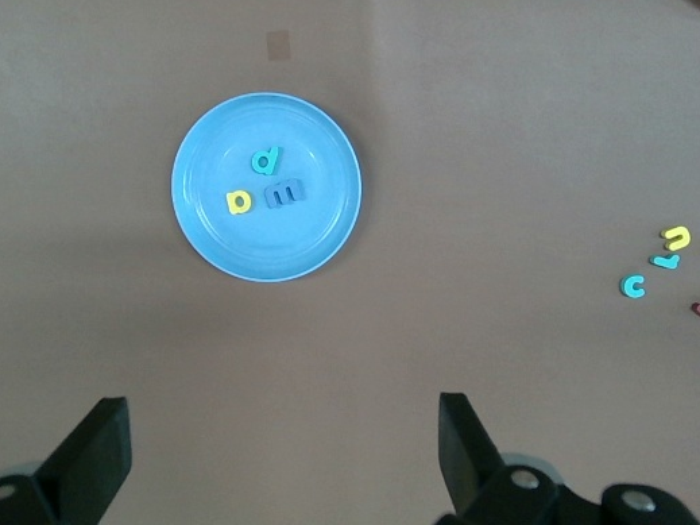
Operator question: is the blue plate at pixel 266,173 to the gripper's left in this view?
yes
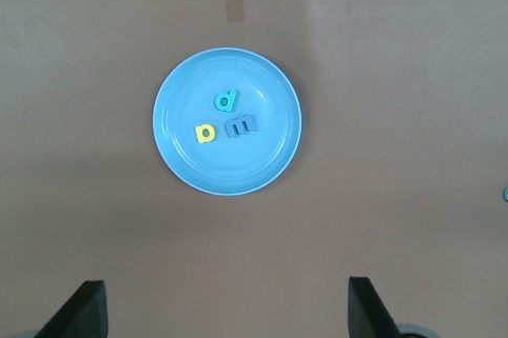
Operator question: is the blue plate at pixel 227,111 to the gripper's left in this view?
yes
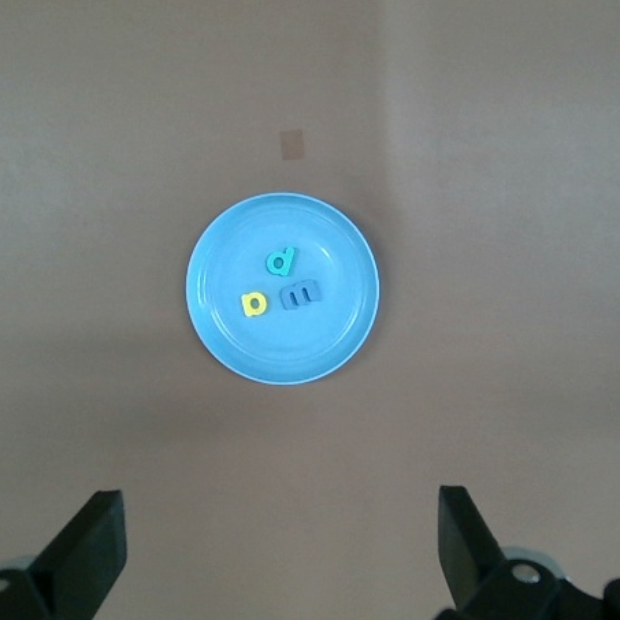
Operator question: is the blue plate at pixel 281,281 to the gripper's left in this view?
yes
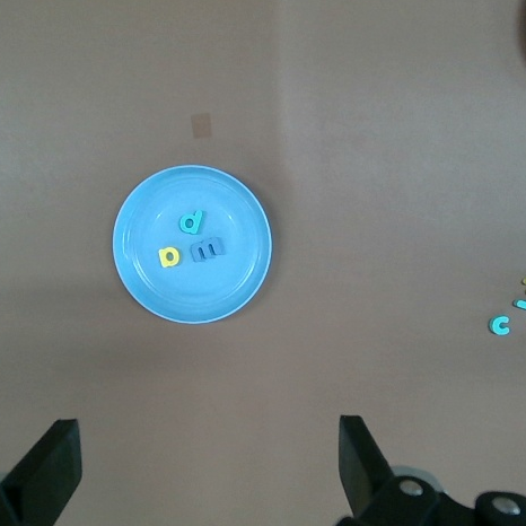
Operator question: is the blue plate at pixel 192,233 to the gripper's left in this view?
yes
